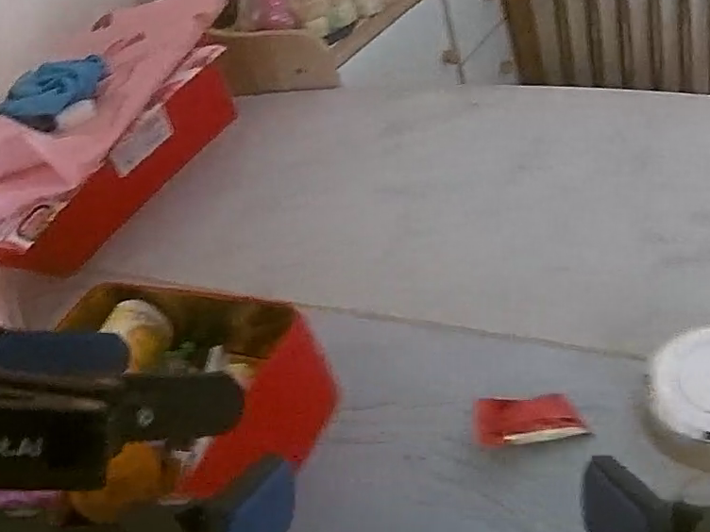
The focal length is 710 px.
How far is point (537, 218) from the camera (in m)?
0.485
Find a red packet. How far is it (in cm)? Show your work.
Pixel: (500, 421)
Endpoints: (474, 424), (581, 417)
Size in pixels = sqrt((581 - 474)^2 + (424 - 417)^2) = 107 px
Real size ≈ 5.3 cm
Distance from the camera = focal length * real size / size in pixels = 710 * 5.3 / 107 = 35.2 cm
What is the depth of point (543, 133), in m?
0.569
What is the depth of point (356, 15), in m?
0.810
